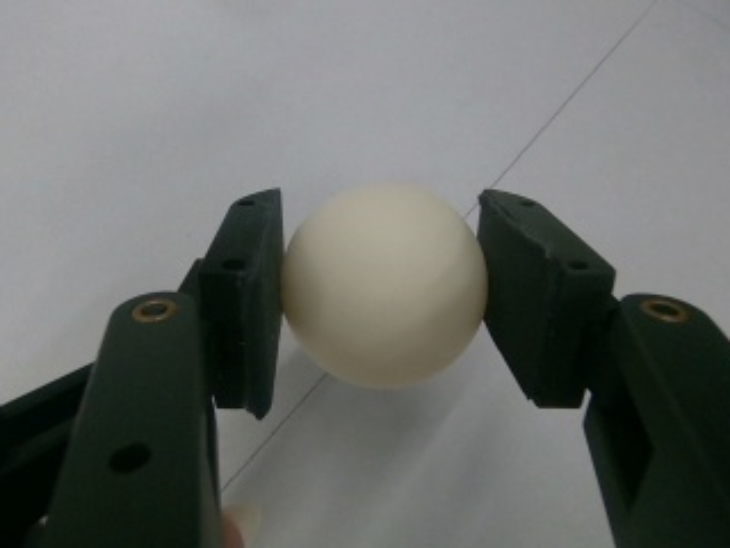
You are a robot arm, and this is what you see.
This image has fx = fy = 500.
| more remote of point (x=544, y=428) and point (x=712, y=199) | Point (x=712, y=199) |
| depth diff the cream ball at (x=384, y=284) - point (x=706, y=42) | -11.3cm |
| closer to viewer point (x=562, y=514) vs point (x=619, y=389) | Point (x=619, y=389) |
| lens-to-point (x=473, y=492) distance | 12.1cm |
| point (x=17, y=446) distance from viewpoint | 6.5cm |
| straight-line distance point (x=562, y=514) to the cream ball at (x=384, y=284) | 8.1cm |
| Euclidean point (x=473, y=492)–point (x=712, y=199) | 12.7cm |
